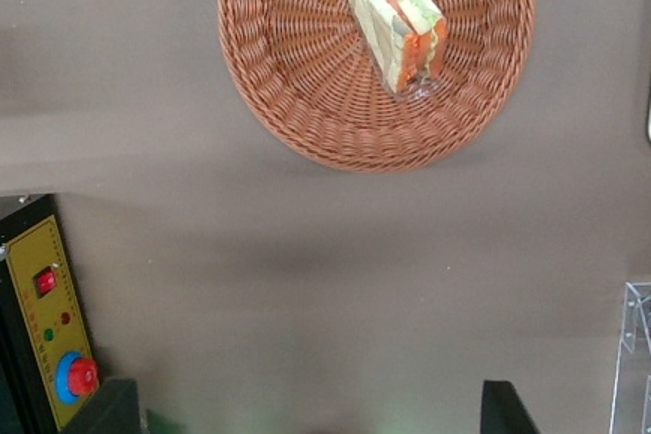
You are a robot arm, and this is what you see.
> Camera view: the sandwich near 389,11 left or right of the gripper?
Right for the sandwich near 389,11.
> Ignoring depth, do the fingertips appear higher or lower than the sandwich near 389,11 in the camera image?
In the camera image, the fingertips appear lower than the sandwich near 389,11.
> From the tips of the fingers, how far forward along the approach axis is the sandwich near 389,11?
34.7cm more.
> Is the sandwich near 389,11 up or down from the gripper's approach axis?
The gripper should go up.
